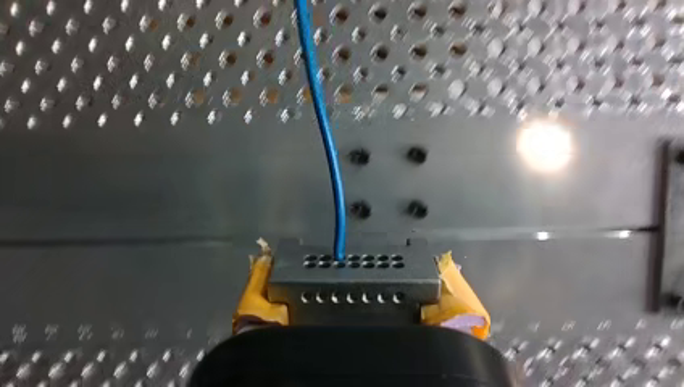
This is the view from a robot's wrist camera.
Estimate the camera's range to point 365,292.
0.116 m.

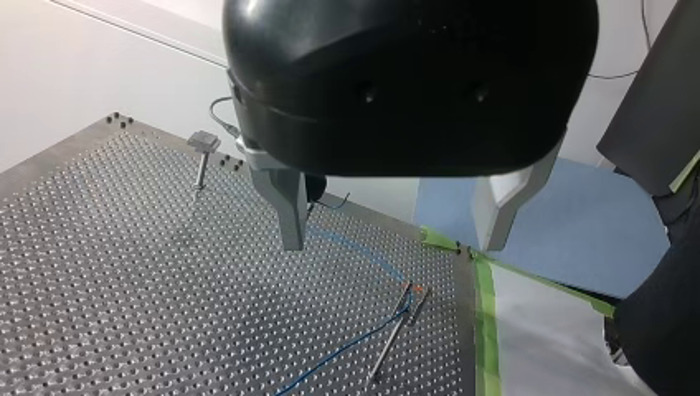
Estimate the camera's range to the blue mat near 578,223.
1.272 m.

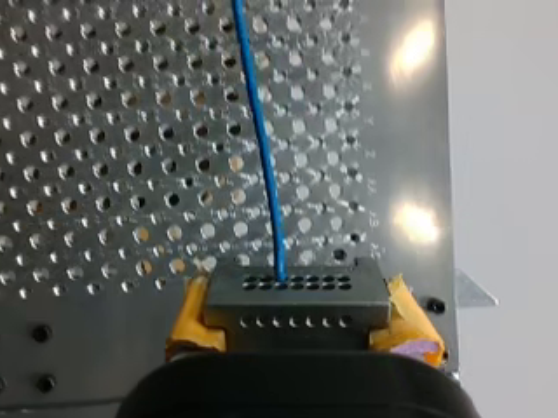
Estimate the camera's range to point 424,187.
0.325 m.

